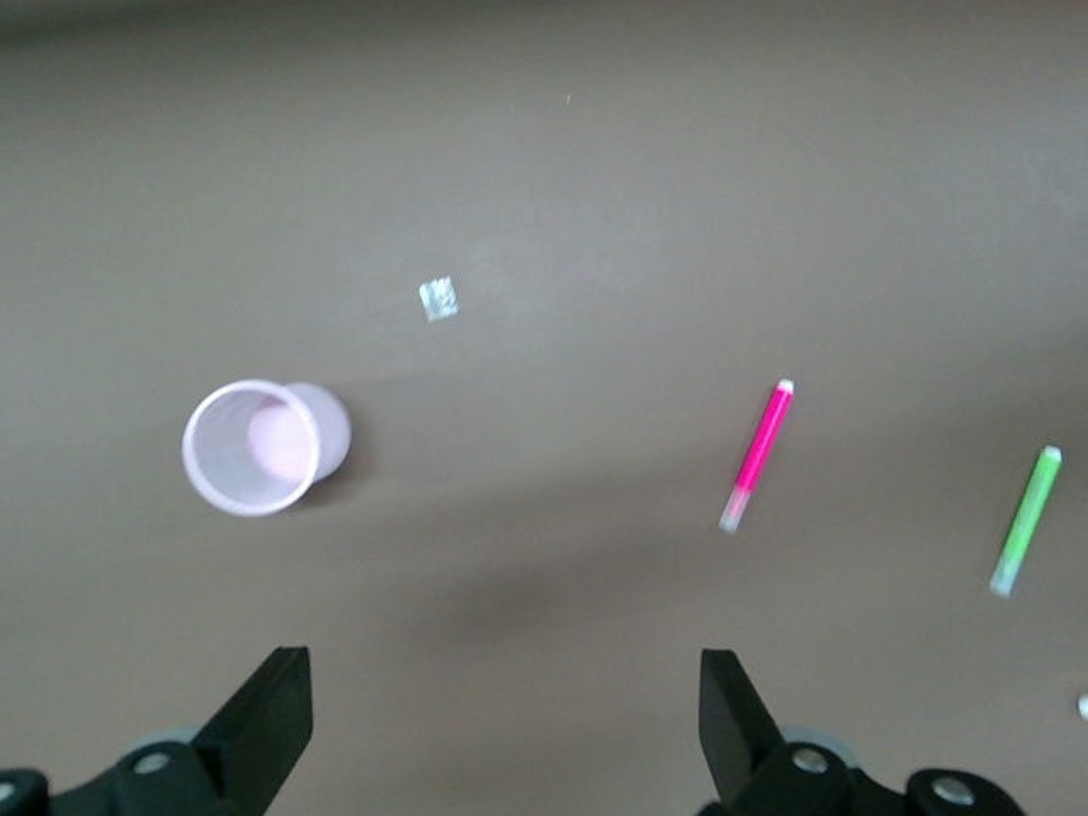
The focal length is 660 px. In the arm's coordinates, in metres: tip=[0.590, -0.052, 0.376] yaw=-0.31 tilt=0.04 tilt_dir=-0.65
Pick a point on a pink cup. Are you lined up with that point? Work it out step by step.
Pink cup: at (269, 447)
Spot straight below the gripper: (521, 445)
Gap right in the picture ≈ -0.201 m
Gap up in the picture ≈ 0.003 m
Picture right, in the arm's axes = (cos(yaw), sin(yaw)) = (cos(-0.31), sin(-0.31)) = (0.952, -0.305)
Picture up, in the arm's axes = (-sin(yaw), cos(yaw)) = (0.305, 0.952)
Move = gap right * picture right + gap up * picture up = -0.201 * (0.952, -0.305) + 0.003 * (0.305, 0.952) = (-0.190, 0.064) m
New position = tip + move = (0.590, -0.052) + (-0.190, 0.064) = (0.400, 0.012) m
Length of the move = sqrt((-0.190)^2 + 0.064^2) = 0.200 m
Lined up (within 0.02 m)? 0.200 >= 0.02, so no
